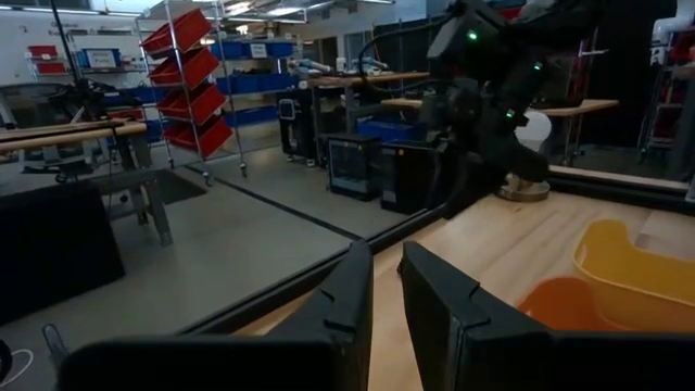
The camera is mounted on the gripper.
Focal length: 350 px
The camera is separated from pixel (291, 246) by 229.9 centimeters.
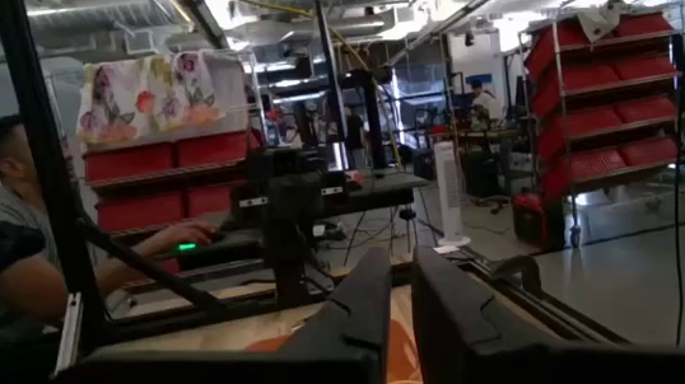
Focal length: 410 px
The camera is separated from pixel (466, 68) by 488.8 centimeters.
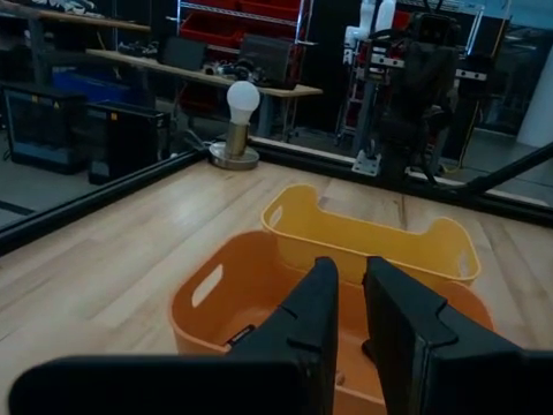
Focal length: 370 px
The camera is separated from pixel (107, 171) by 255.5 centimeters.
